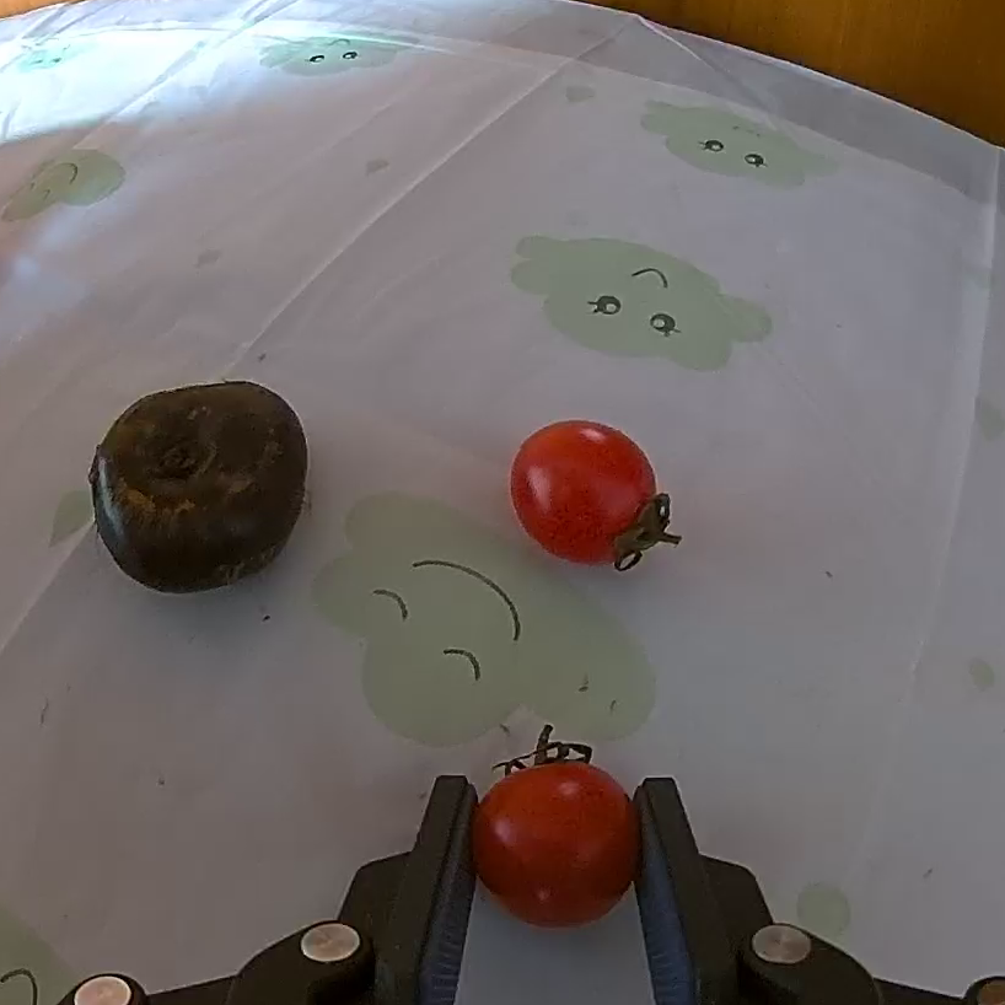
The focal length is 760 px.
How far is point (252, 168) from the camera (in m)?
0.199
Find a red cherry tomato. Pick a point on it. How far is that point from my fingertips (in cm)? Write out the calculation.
Where the fingertips would meet: pixel (559, 806), depth ≈ 12.9 cm
Red cherry tomato: pixel (554, 844), depth ≈ 10.3 cm
Ahead = object depth − fingertip depth = 10.3 − 12.9 = -2.6 cm
Right of the fingertips ≈ -0.1 cm
Down from the fingertips ≈ -0.2 cm
Straight-line distance = √(ahead² + right² + down²) = √((-2.6)² + (-0.1)² + (-0.2)²) = 2.6 cm
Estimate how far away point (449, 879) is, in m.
0.091
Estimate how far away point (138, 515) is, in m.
0.118
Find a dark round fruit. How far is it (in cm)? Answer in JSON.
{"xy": [198, 485], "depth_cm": 12.3}
